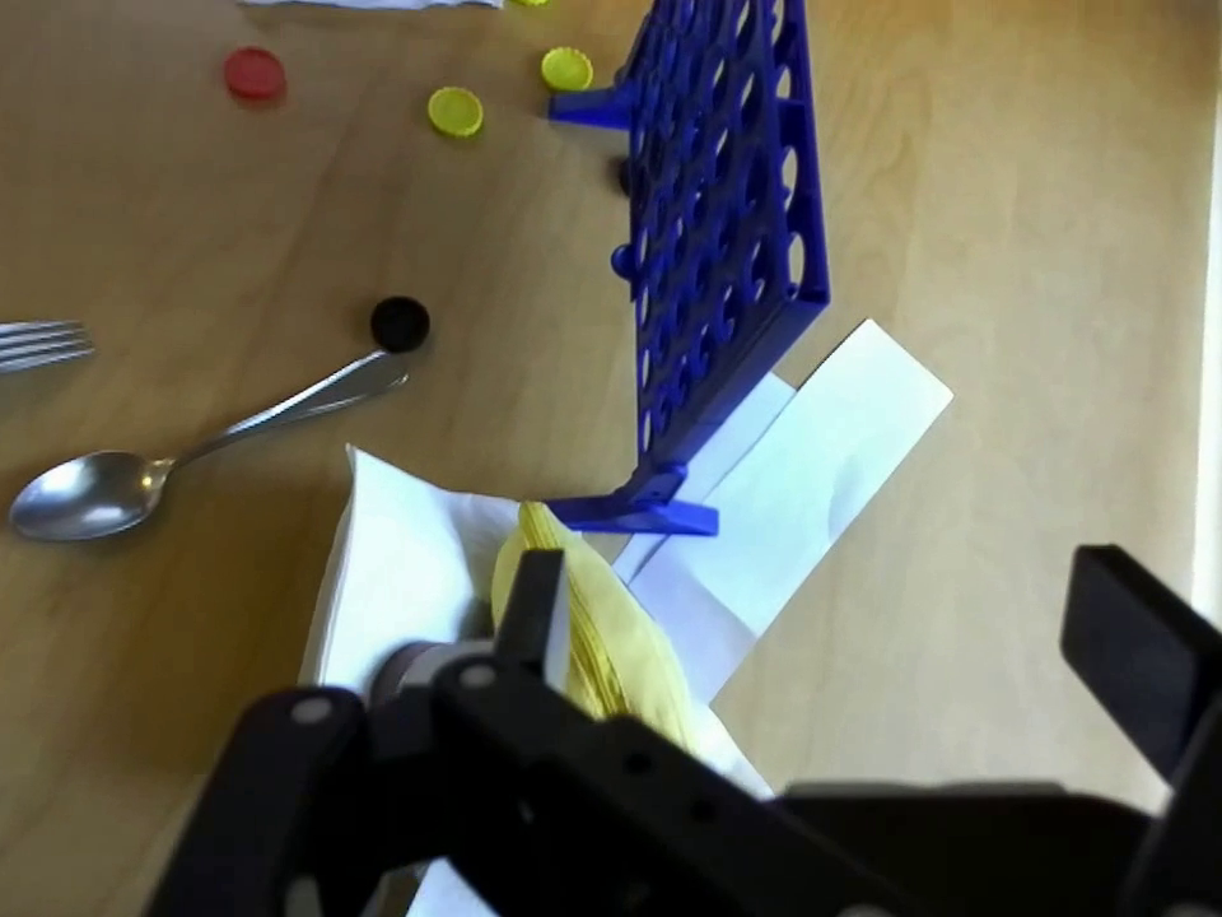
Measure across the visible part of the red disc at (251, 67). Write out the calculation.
True span ≈ 3.8 cm
Edge pixels: (247, 46), (261, 107)
Span in pixels = √((261 − 247)² + (107 − 46)²) = 63 px
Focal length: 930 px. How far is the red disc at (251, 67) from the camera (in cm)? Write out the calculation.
Depth = focal length × true span ÷ span in pixels = 930 × 3.8 ÷ 63 = 56.1 cm
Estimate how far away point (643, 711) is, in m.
0.41
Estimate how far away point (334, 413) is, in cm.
49.3
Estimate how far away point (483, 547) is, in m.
0.46
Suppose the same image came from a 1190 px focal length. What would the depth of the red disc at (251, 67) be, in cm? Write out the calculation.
Depth = focal length × true span ÷ span in pixels = 1190 × 3.8 ÷ 63 = 71.8 cm
